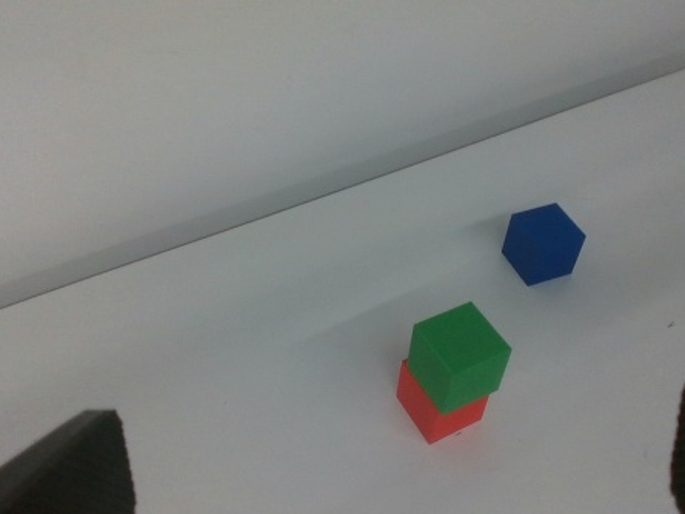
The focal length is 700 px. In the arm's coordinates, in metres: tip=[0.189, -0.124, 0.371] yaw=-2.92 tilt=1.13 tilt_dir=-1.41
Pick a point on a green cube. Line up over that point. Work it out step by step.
Green cube: pixel (457, 351)
Going straight down, the gripper lands: below the picture
Error right in the picture ≈ 0.079 m
Error up in the picture ≈ 0.220 m
Picture right, in the arm's axes = (cos(yaw), sin(yaw)) = (cos(-2.92), sin(-2.92)) = (-0.976, -0.220)
Picture up, in the arm's axes = (-sin(yaw), cos(yaw)) = (0.220, -0.976)
Move = error right × picture right + error up × picture up = 0.079 × (-0.976, -0.220) + 0.220 × (0.220, -0.976) = (-0.029, -0.232) m
New position = tip + move = (0.189, -0.124) + (-0.029, -0.232) = (0.160, -0.356) m
Length of the move = √((-0.029)² + (-0.232)²) = 0.234 m
Already lined up (within 0.02 m)? 0.234 ≥ 0.02, so no
